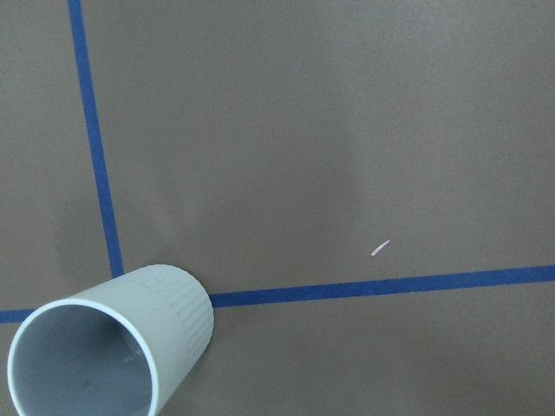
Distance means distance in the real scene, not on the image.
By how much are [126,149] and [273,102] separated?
0.366 ft

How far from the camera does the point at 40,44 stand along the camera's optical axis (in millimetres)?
293

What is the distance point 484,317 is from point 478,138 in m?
0.114

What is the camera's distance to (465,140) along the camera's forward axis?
0.251 m

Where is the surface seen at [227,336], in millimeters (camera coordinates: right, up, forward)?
(-36, -92, 285)

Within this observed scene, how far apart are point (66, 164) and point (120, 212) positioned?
0.056 m

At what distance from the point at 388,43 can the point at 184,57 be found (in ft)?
0.447

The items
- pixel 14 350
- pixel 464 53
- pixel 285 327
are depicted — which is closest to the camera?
pixel 14 350

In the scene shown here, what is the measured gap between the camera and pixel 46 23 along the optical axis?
0.291 m

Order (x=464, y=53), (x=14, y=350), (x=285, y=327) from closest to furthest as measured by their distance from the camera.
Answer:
(x=14, y=350) < (x=464, y=53) < (x=285, y=327)

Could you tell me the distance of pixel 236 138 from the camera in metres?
0.274

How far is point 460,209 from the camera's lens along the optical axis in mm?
254

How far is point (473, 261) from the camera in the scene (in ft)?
0.835

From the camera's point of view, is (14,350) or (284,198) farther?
(284,198)

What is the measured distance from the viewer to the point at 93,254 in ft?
0.977

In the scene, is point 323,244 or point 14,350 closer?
point 14,350

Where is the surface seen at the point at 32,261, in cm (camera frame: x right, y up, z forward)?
(-18.9, -4.2, 30.7)

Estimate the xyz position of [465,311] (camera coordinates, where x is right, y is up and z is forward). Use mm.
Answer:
(120, -67, 257)

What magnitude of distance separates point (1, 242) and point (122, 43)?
0.179 meters

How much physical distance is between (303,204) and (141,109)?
132 millimetres

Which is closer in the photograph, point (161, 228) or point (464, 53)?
point (464, 53)

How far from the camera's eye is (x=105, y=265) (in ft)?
0.974

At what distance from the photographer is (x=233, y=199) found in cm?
27.8
